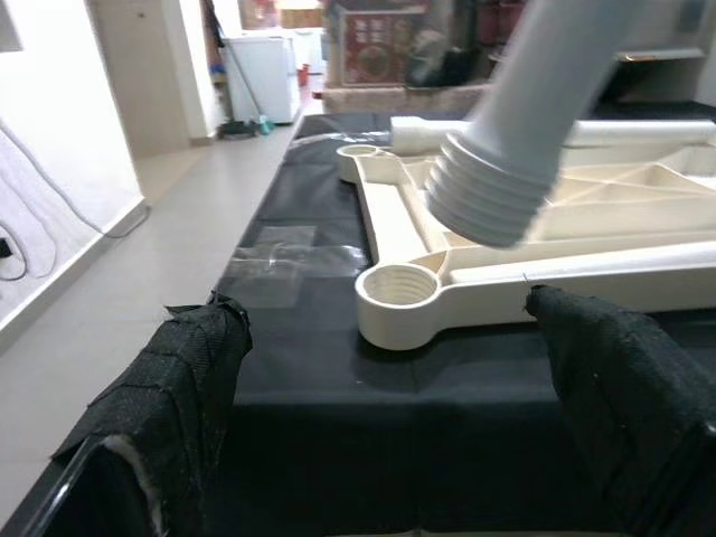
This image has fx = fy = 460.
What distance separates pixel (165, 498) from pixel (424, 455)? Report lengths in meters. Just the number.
0.201
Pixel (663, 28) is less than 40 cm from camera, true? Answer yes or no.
no
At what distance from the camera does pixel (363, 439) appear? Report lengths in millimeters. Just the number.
245
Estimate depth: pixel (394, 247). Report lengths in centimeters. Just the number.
38.8
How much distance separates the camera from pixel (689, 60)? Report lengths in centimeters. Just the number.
89.0
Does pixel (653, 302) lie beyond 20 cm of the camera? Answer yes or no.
yes
